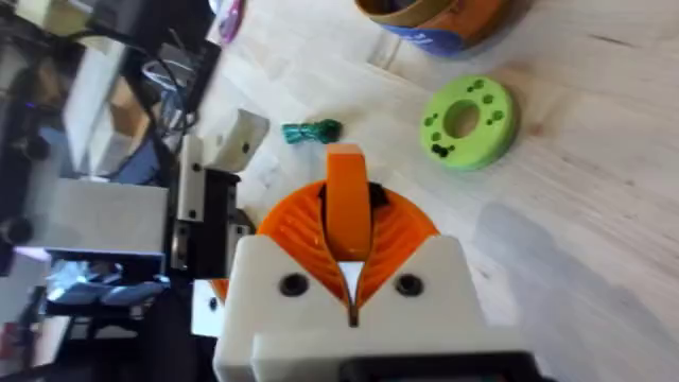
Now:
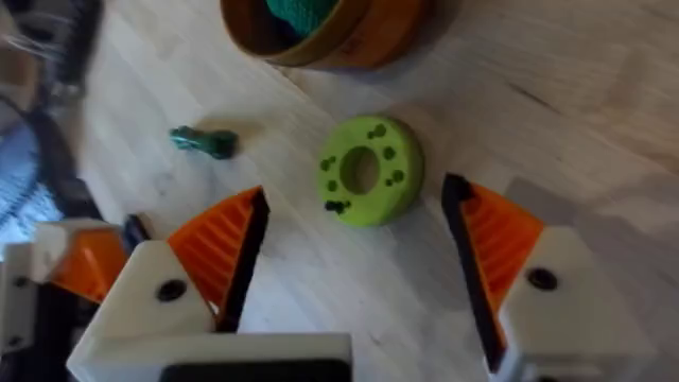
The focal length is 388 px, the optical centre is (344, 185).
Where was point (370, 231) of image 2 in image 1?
[470, 174]
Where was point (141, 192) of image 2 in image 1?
[246, 187]
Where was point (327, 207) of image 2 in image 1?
[433, 150]
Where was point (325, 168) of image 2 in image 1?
[428, 123]
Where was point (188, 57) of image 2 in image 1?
[296, 75]
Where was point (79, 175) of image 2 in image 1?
hidden
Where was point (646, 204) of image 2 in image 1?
out of view
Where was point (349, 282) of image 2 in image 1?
[451, 220]
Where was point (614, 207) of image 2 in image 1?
out of view
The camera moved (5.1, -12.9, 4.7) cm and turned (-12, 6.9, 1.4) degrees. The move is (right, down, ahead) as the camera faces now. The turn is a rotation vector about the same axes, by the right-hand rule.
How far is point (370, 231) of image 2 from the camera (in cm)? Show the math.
Same point in image 1: (470, 174)
Lens distortion: small
Corrected for the turn = (470, 174) rotated by (12, -6.9, -1.4) degrees = (421, 90)
Shift in y = 90 - 231 = -141 px
Pixels from centre = 90 - 185 = -95 px
Depth = (focal length × move down - pixels from centre × move ahead) / shift = (388 × (-12.9) - (-95) × 4.7) / (-141) = (-5005.2 - (-446.5)) / (-141) = -4558.7 / (-141) = 32.3 cm
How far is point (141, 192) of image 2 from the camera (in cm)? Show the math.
Same point in image 1: (246, 187)
Lens distortion: small
Corrected for the turn = (246, 187) rotated by (12, -6.9, -1.4) degrees = (191, 106)
Shift in y = 106 - 192 = -86 px
Pixels from centre = 106 - 185 = -79 px
Depth = (focal length × move down - pixels from centre × move ahead) / shift = (388 × (-12.9) - (-79) × 4.7) / (-86) = (-5005.2 - (-371.3)) / (-86) = -4633.9 / (-86) = 53.9 cm
